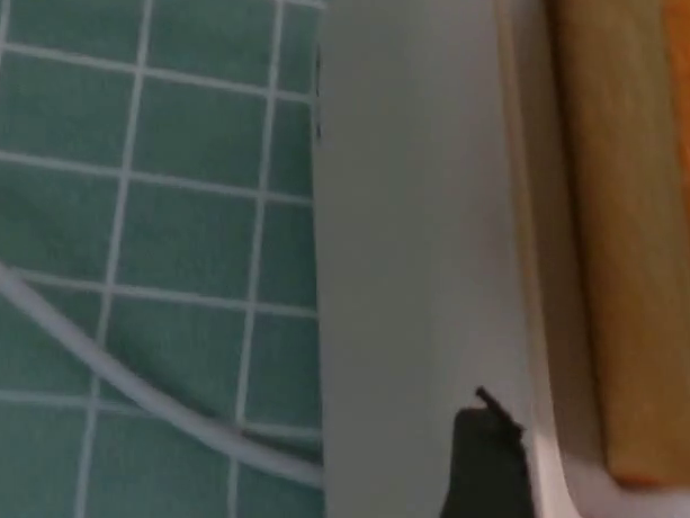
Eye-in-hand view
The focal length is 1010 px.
Depth of the point at (130, 404) from the viewer (centimeters)? No need to be exact. Answer in JSON.
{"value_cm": 33}

What distance separates the point at (111, 82) from the camera (centimeters)? No need to be exact. Answer in JSON.
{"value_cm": 36}

Depth-wise, which is further back, the point at (582, 345) or the point at (234, 118)? Answer in JSON.
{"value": "point at (234, 118)"}

Need depth of the point at (316, 464) from the camera. [centimeters] No need to be exact. Answer in JSON.
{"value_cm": 33}

Less than 50 cm from the camera: is that where the point at (155, 347) is? Answer in JSON.
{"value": true}

Camera-to-point at (308, 108) range (centimeters)? No need to be exact. Answer in JSON.
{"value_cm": 38}

Kindly provide the distance between the point at (130, 404) and the point at (316, 464). [centimeters] No need to be exact. Answer in JSON.
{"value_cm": 6}

